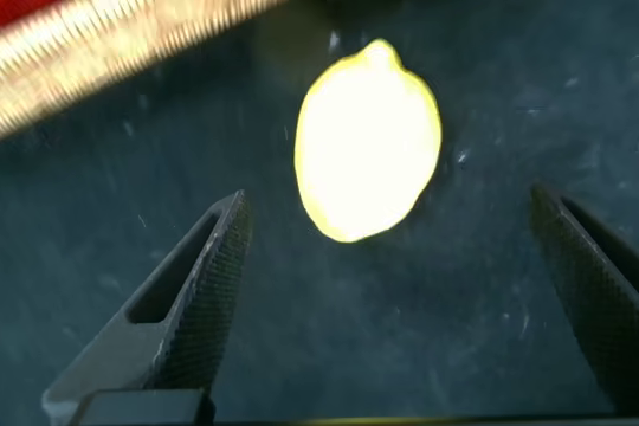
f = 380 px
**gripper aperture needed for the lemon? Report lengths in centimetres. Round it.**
7

